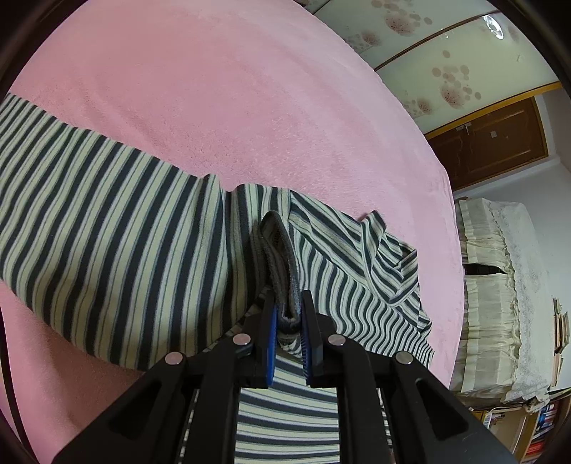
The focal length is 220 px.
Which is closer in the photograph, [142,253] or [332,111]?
[142,253]

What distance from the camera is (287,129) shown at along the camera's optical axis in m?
0.25

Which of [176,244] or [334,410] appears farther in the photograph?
[334,410]

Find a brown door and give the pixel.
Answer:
[488,143]

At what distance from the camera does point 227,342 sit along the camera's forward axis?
76 mm

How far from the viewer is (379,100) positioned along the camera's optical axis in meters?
0.62

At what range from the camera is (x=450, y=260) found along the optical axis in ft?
1.95

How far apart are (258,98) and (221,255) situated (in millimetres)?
209

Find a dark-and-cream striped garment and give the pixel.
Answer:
(107, 232)

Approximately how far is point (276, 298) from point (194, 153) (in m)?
0.14

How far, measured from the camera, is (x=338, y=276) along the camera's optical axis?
21.9cm

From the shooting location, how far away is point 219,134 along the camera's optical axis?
19.0cm

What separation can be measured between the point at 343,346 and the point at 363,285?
185 millimetres

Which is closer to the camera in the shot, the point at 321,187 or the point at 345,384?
the point at 345,384

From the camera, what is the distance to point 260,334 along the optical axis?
3.32 inches

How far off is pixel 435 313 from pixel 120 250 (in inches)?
22.84

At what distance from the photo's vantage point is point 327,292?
0.667ft

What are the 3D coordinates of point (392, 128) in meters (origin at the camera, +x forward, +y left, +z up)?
(0.574, -0.341, 0.359)

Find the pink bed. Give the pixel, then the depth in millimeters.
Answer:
(214, 89), 199 millimeters

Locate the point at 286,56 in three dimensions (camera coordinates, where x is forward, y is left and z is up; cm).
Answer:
(32.2, -0.2, 36.7)
